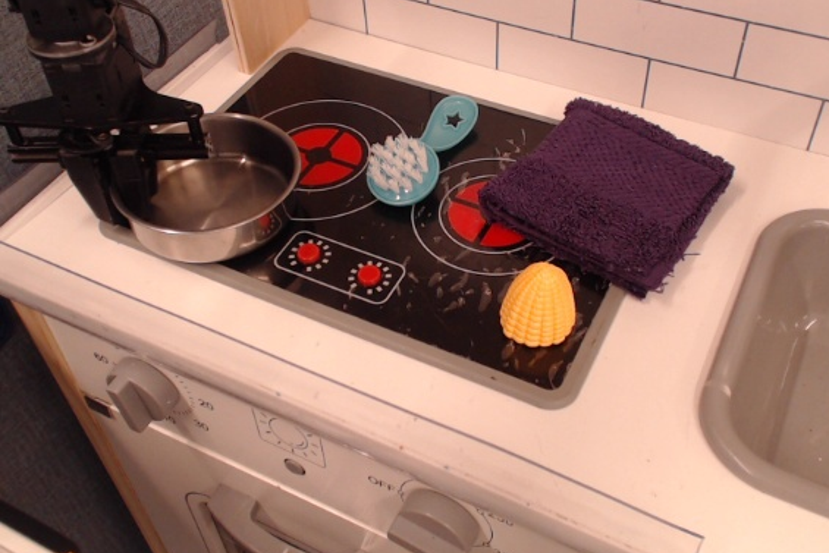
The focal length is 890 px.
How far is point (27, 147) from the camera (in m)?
0.46
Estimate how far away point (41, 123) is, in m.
0.44
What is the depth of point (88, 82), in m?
0.42
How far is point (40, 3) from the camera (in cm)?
39.5
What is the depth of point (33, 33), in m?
0.40
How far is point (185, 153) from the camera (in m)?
0.46
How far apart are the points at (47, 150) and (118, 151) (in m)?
0.04
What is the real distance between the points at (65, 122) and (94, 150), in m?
0.02
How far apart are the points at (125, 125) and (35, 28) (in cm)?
6.1
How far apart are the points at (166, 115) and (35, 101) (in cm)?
7.0
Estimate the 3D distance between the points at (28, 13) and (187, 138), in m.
0.10
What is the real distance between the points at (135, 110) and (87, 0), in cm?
6.4
